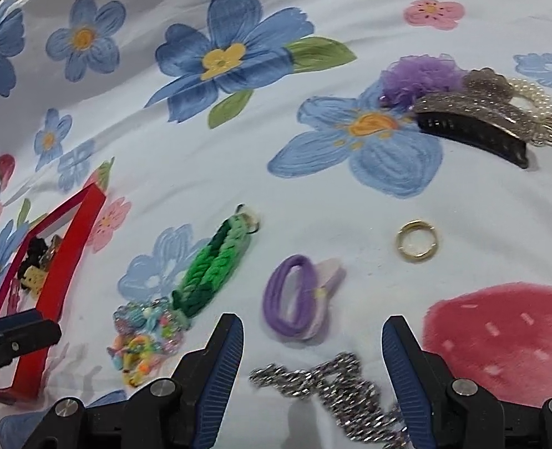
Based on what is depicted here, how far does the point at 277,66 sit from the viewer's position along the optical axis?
398 mm

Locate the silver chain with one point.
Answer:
[340,395]

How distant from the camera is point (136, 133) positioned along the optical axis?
18.35 inches

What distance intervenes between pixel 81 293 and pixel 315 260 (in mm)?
247

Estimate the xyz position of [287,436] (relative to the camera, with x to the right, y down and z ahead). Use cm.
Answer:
(0.3, 10.1, 14.2)

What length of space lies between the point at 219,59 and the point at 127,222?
0.293 meters

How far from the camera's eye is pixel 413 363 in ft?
0.276

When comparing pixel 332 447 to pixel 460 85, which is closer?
pixel 332 447

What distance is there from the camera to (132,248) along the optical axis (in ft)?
0.988

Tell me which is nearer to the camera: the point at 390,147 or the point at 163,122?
the point at 390,147

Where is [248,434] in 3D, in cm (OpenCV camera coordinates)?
(-1.6, 10.5, 15.0)

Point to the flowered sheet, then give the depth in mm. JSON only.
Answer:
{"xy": [496, 209], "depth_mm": 164}

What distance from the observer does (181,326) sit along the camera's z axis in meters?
0.213

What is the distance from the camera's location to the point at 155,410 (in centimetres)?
6.9

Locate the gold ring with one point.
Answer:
[415, 240]

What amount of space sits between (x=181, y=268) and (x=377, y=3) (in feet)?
1.370

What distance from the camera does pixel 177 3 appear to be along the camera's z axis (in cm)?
47.1

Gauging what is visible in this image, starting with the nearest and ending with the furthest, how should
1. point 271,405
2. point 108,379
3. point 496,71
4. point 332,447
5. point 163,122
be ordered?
point 332,447 < point 271,405 < point 108,379 < point 496,71 < point 163,122

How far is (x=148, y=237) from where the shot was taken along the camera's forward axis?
0.298 meters

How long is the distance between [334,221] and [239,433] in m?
0.137
